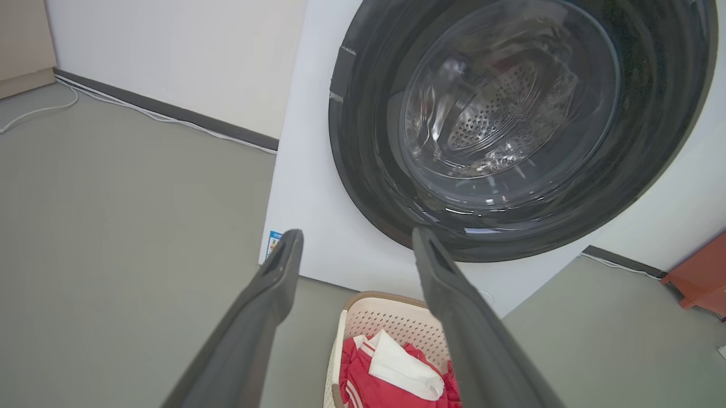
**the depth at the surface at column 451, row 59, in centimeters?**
around 40.4 centimeters

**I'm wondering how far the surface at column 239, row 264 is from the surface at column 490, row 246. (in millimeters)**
around 552 millimeters

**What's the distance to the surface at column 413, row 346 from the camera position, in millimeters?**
around 595 millimeters

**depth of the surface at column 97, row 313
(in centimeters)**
around 48.0 centimeters

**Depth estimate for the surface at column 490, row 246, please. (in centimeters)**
around 53.8 centimeters

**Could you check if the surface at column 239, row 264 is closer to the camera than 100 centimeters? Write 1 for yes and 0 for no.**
1

